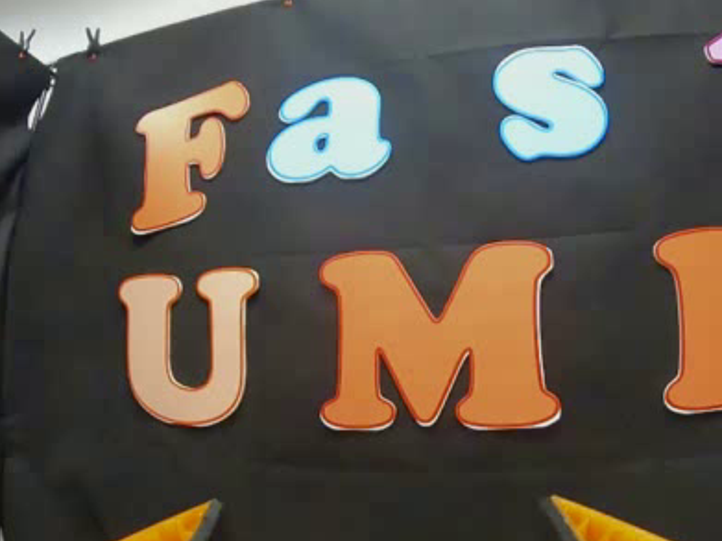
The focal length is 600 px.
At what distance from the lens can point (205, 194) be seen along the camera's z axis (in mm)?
1032

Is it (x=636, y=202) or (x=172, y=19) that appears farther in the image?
(x=172, y=19)

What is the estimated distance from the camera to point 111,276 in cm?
103.7

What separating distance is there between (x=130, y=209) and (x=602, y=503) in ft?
3.19

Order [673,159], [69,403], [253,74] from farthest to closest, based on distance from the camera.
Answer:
[253,74] → [69,403] → [673,159]

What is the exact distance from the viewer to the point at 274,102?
107.6 cm

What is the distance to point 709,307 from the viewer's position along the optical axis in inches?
28.95

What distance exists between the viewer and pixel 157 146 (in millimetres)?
1118

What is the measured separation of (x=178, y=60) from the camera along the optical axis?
1.23 metres

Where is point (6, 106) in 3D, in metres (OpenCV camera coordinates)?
(-0.834, -0.433, 1.195)

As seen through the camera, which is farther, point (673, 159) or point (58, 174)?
point (58, 174)

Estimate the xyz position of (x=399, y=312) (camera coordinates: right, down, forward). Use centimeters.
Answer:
(5.4, 6.8, 84.5)

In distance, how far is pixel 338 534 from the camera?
784mm

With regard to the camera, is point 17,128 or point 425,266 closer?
point 425,266

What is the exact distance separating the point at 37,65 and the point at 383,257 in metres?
1.11

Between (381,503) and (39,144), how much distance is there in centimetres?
113.7

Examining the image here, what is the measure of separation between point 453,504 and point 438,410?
151 mm

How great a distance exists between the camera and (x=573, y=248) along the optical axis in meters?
0.81

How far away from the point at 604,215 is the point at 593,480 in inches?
16.78

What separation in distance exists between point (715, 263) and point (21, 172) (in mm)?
1375

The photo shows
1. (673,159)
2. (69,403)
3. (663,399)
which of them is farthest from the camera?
(69,403)

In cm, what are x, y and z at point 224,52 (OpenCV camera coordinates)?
(-29.4, -52.8, 118.8)

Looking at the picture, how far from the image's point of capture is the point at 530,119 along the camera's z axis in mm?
908
